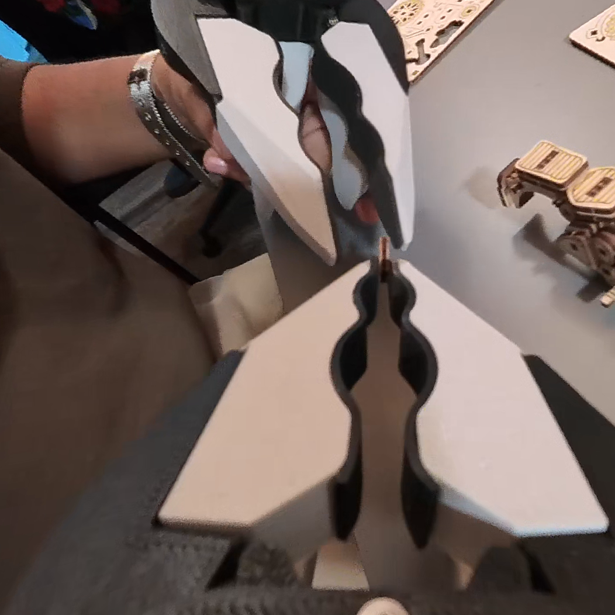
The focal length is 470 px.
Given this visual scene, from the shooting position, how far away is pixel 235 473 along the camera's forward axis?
74 millimetres

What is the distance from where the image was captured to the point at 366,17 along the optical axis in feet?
0.636

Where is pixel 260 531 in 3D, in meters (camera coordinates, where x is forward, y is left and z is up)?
(0.066, 0.005, -0.030)

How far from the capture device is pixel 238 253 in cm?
164.6

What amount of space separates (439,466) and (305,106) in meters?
0.185

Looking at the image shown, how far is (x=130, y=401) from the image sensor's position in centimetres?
26.5

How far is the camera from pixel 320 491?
0.069 m

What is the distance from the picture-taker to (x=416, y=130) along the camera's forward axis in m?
0.268

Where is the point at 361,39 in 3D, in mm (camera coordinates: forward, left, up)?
(186, -24, 107)

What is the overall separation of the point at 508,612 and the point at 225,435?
0.159 feet

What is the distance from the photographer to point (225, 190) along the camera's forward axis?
167.5 cm

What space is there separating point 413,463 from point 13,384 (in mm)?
222

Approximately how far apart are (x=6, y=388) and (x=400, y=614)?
23.2 centimetres

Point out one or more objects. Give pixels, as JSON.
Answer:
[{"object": "small wooden peg", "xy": [384, 252]}]

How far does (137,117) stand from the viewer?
0.343 metres
